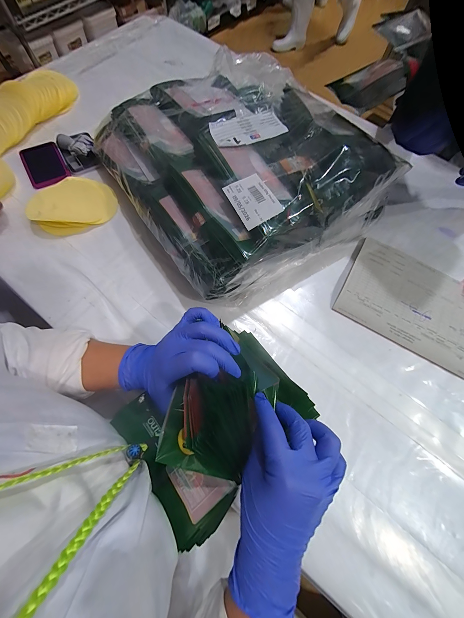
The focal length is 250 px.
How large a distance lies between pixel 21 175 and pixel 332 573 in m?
0.77

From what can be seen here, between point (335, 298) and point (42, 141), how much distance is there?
0.64 metres

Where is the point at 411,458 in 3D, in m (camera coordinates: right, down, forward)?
(0.232, 0.193, 0.319)

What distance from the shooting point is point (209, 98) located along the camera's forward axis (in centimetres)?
39.0

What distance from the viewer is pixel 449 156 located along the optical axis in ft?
1.78

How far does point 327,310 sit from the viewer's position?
394 millimetres

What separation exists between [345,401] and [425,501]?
0.14 meters

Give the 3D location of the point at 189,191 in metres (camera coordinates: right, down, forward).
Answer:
(-0.057, -0.157, 0.331)

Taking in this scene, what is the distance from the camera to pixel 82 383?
0.29 m

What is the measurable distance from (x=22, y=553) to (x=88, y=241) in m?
0.40

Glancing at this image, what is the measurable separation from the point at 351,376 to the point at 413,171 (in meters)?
0.46

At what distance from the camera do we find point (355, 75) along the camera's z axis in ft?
1.09

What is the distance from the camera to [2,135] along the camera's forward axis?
47.9cm

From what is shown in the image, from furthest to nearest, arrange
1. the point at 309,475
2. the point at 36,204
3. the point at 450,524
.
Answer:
the point at 36,204, the point at 450,524, the point at 309,475

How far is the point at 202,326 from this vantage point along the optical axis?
0.26 metres

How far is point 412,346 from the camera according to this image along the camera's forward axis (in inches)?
14.69

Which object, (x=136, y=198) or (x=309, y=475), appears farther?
(x=136, y=198)

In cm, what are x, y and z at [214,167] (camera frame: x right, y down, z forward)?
(-2.3, -18.7, 32.6)

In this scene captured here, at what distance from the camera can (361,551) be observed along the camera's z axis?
0.28 meters

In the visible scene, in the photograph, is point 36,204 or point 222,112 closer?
point 222,112

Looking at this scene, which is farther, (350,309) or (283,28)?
(283,28)

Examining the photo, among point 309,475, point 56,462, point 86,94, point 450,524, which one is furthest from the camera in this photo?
point 86,94

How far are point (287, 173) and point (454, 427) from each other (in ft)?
1.36
